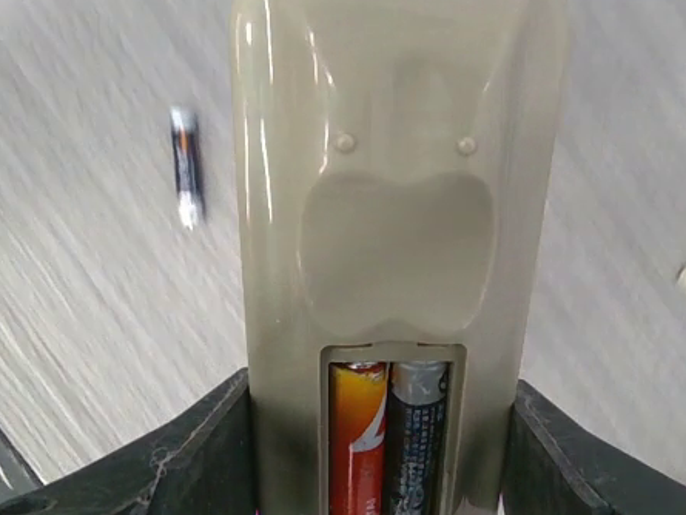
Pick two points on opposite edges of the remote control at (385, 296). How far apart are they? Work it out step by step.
Real span ≈ 4.6 cm
Opposite edges: (244, 296), (529, 296)
Span in pixels = 529 - 244 = 285 px
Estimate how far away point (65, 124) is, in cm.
27.3
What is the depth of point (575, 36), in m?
0.265
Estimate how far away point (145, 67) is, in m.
0.269
